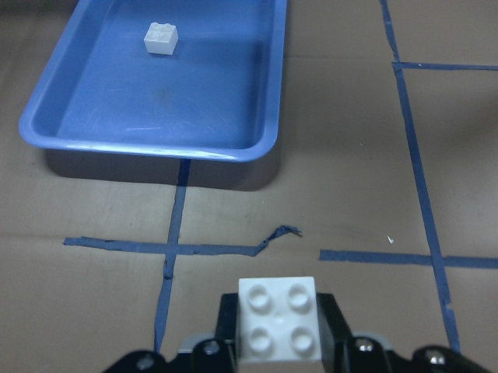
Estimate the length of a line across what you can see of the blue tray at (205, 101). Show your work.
Real span ≈ 26.4 cm
Edges: (46, 66), (280, 82)
Apparent span = √((280 − 46)² + (82 − 66)²) = 235 px
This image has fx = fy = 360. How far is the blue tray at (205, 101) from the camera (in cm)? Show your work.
Depth = focal length × real span ÷ apparent span = 360 × 26.4 ÷ 235 = 40.4 cm
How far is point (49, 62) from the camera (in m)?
0.411
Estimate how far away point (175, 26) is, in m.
0.450
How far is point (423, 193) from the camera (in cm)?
35.8
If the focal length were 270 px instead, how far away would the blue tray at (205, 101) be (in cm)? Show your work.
Depth = focal length × real span ÷ apparent span = 270 × 26.4 ÷ 235 = 30.3 cm
